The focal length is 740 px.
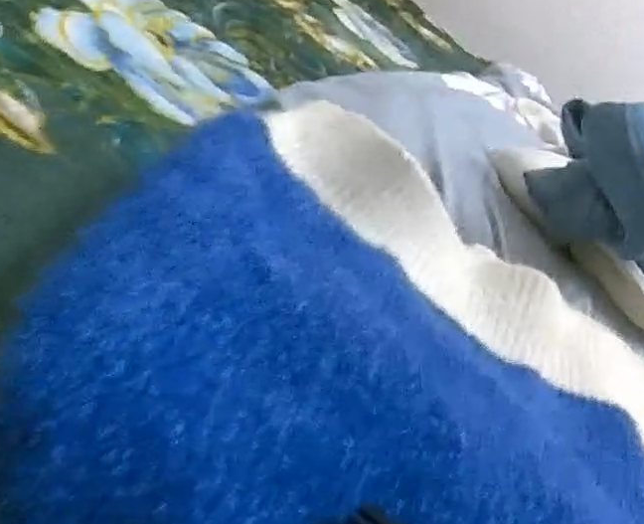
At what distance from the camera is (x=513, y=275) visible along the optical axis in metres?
0.35

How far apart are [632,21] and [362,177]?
5.108 feet

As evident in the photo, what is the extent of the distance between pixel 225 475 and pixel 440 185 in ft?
0.96

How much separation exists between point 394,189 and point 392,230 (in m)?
0.02

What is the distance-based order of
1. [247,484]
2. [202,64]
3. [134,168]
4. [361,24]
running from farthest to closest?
[361,24] → [202,64] → [134,168] → [247,484]

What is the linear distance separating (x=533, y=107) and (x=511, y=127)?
0.498 ft

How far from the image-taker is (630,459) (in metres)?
0.29

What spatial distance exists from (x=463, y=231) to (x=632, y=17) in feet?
4.85

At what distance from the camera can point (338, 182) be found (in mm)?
326

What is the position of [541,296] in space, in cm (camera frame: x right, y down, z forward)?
(10.6, 1.4, 34.7)

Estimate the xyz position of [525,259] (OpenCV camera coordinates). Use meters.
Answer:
(0.115, -0.004, 0.411)

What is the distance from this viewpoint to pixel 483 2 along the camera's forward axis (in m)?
1.66

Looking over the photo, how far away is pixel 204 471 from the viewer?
0.464ft

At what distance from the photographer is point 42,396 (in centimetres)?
13.8

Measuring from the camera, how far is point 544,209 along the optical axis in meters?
0.44

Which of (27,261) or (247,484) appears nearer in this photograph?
(247,484)

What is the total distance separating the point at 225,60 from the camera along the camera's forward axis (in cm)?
52.6

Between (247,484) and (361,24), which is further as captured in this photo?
(361,24)

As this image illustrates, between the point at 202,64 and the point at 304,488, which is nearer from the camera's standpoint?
the point at 304,488

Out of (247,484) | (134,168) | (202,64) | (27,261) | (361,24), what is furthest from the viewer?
(361,24)

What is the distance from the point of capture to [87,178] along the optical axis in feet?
0.96

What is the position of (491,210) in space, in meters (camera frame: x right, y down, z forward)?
(0.098, -0.031, 0.420)

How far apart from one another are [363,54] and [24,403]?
763 mm
